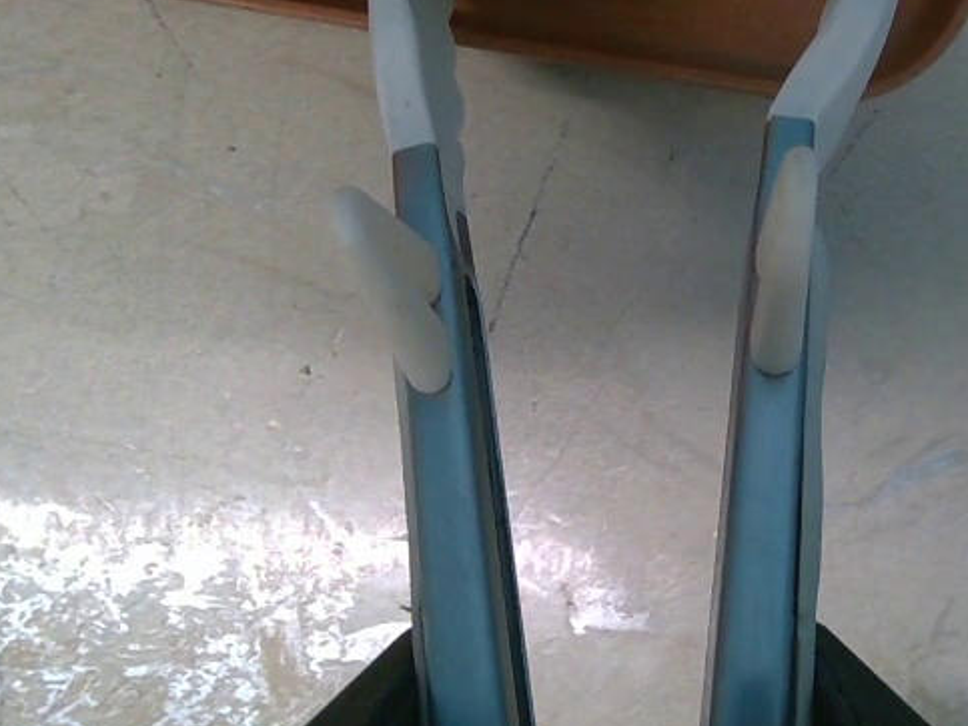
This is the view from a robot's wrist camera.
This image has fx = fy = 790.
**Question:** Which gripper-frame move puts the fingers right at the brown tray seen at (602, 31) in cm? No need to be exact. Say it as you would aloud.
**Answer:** zero centimetres left, six centimetres up, twelve centimetres forward

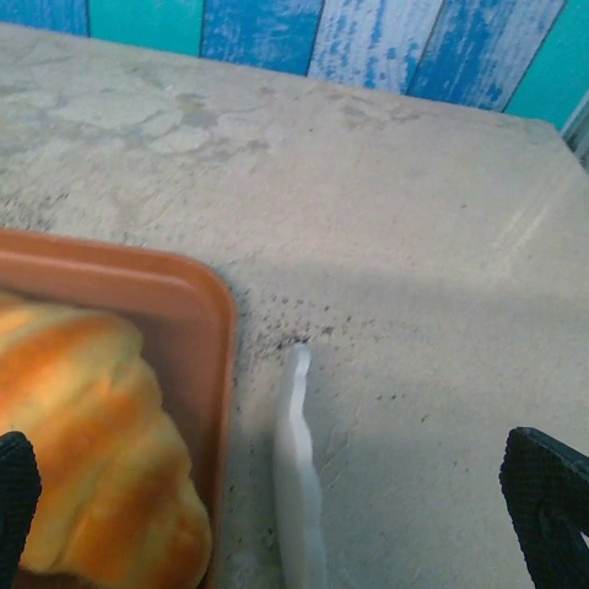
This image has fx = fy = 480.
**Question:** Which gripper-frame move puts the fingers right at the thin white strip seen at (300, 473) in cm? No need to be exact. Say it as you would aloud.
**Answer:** one centimetre right, four centimetres down, three centimetres forward

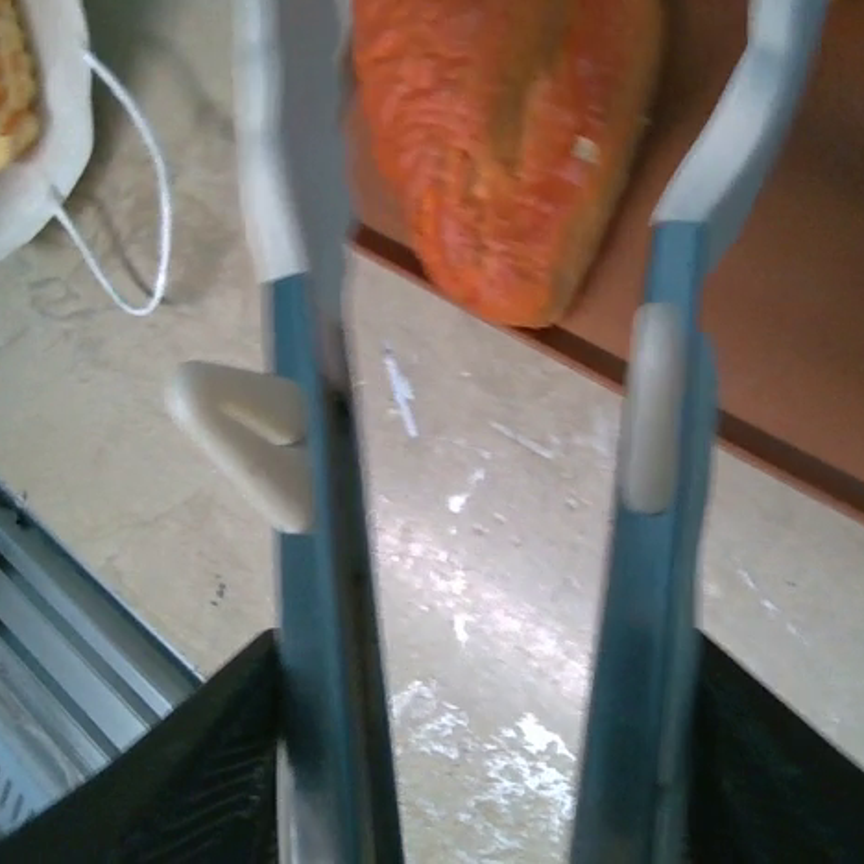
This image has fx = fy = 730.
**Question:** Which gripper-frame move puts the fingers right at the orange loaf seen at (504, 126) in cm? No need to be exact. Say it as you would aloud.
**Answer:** one centimetre right, five centimetres up, fourteen centimetres forward

